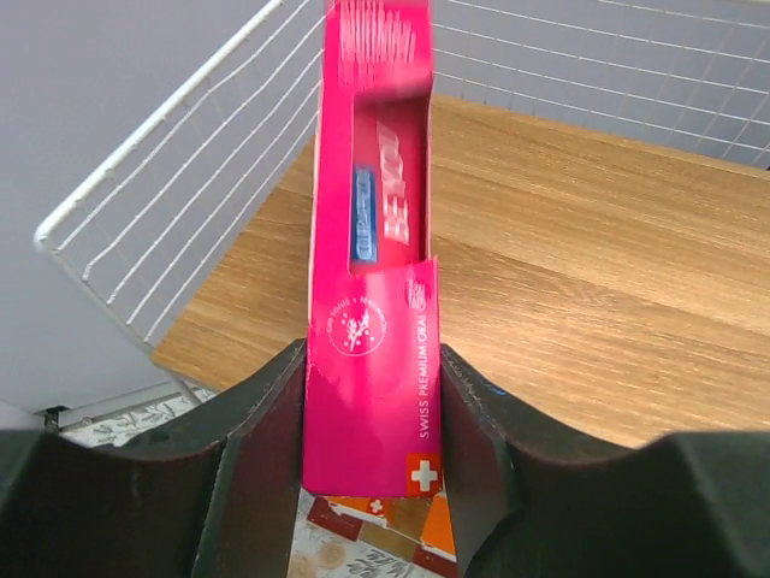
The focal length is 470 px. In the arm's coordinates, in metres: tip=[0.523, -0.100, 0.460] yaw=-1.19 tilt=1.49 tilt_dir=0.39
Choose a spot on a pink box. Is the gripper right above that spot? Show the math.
Pink box: pixel (373, 400)
Where the gripper would land: (371, 350)
Error right in the picture ≈ 0.002 m
Error up in the picture ≈ -0.025 m
Picture right, in the arm's axes = (cos(yaw), sin(yaw)) = (cos(-1.19), sin(-1.19)) = (0.372, -0.928)
Picture up, in the arm's axes = (-sin(yaw), cos(yaw)) = (0.928, 0.372)
Move = error right * picture right + error up * picture up = 0.002 * (0.372, -0.928) + (-0.025) * (0.928, 0.372) = (-0.022, -0.011) m
Goal = tip + move = (0.523, -0.100) + (-0.022, -0.011) = (0.501, -0.111) m
Length of the move = sqrt((-0.022)^2 + (-0.011)^2) = 0.025 m
Lined up (within 0.02 m)? 0.025 >= 0.02, so no
